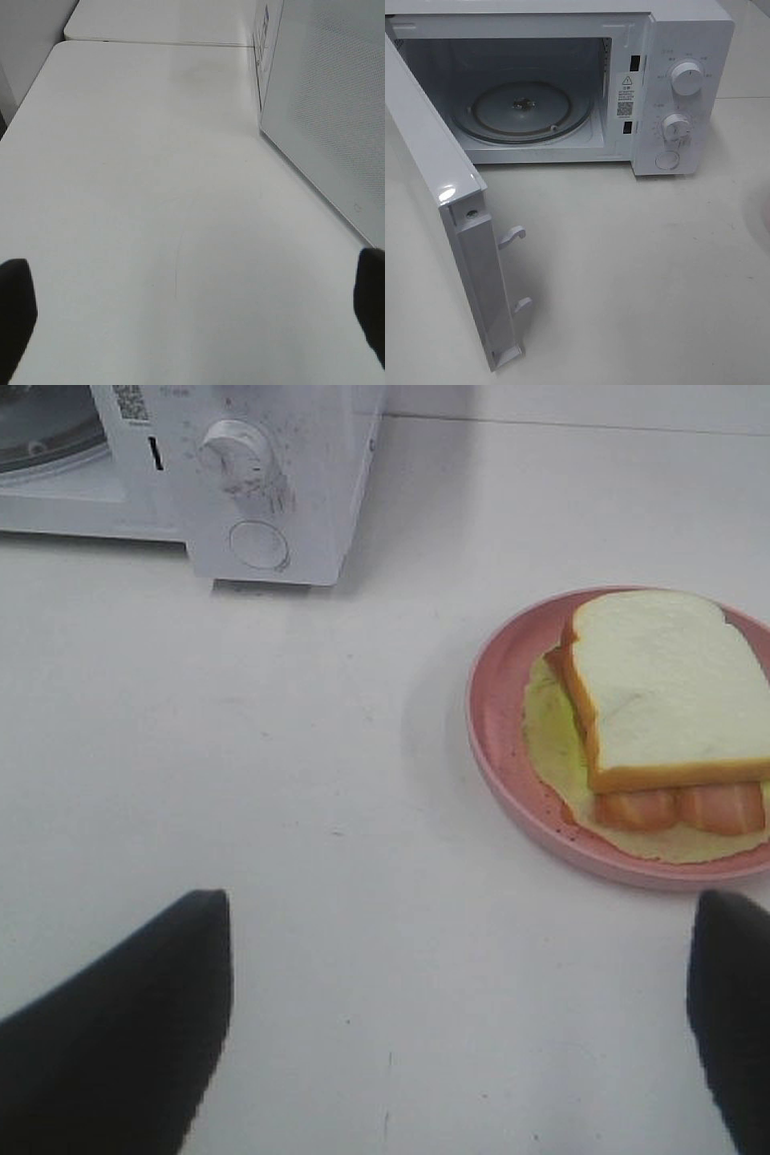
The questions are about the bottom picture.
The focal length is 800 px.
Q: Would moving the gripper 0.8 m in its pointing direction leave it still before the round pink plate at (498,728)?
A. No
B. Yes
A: A
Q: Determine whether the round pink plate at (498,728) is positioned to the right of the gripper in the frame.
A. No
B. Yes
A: B
